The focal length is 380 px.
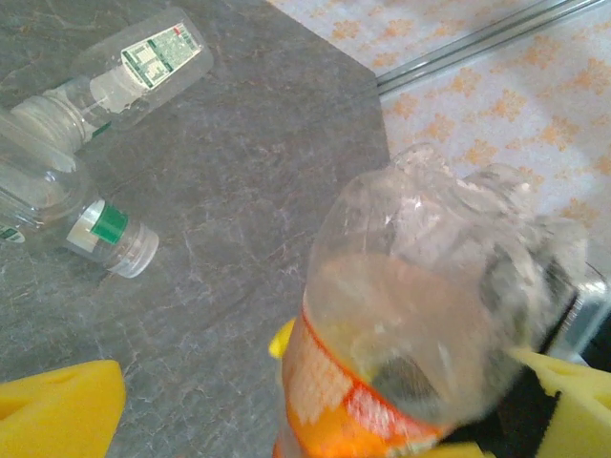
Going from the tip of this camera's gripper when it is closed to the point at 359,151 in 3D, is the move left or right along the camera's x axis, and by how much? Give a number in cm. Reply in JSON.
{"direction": "right", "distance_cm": 10.1}

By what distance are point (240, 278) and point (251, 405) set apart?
0.128m

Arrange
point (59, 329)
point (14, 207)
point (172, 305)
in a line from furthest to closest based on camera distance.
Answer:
1. point (172, 305)
2. point (59, 329)
3. point (14, 207)

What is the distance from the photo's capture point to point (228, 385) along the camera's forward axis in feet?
1.183

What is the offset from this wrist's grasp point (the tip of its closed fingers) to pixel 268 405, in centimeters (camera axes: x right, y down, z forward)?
(-3.5, 15.1, 30.2)

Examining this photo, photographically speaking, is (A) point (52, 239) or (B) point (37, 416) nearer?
(B) point (37, 416)

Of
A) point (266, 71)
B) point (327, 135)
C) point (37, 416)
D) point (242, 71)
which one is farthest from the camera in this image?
point (327, 135)

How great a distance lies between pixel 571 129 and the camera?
1.986ft

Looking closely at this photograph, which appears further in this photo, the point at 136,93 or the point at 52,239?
the point at 136,93

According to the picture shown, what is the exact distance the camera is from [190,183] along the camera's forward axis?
36.6cm

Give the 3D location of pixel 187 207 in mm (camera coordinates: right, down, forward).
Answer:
(-108, -21, 358)

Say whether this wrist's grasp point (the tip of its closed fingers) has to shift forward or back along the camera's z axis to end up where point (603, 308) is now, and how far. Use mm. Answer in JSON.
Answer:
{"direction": "forward", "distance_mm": 18}

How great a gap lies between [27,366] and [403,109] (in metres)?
0.754

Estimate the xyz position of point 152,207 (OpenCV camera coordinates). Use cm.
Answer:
(-13.1, -2.0, 32.9)

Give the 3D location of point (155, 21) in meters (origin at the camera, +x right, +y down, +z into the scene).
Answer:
(-0.116, -0.166, 0.295)

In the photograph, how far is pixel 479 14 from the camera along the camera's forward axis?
623mm

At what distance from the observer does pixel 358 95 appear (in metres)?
0.690

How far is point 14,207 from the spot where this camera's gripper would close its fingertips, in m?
0.207

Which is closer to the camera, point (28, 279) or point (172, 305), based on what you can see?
point (28, 279)

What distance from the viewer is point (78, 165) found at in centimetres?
24.6

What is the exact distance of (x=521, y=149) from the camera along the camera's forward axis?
25.57 inches

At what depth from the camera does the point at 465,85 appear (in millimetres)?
707

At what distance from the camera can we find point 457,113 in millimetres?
716

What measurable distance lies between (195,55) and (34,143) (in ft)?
0.501

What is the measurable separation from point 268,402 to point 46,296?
9.53 inches

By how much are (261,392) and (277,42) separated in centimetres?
44.9

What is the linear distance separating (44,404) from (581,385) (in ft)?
0.328
